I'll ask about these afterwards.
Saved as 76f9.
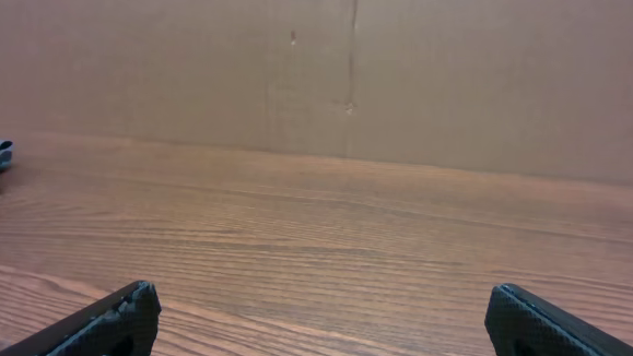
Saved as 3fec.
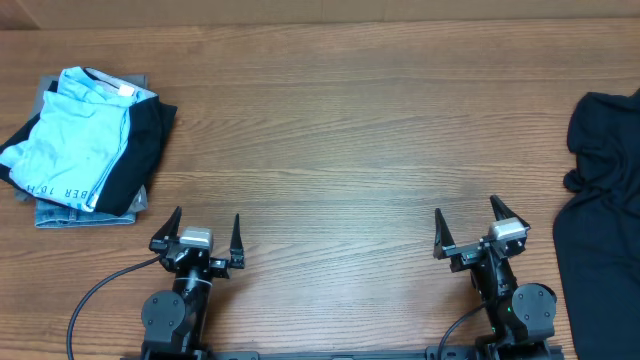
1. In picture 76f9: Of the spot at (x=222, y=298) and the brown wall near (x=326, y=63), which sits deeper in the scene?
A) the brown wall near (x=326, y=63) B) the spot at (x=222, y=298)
A)
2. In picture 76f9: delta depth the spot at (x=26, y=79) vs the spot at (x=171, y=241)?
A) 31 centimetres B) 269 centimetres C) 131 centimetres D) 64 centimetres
A)
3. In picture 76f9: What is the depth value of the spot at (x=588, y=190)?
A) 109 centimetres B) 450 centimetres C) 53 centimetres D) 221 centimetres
C)
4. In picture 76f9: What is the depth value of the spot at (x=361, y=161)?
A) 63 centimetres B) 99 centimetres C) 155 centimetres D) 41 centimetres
A)
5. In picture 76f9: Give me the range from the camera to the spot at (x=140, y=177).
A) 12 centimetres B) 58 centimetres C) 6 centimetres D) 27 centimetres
B)
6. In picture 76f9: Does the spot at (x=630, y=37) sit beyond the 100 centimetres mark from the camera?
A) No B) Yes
A)
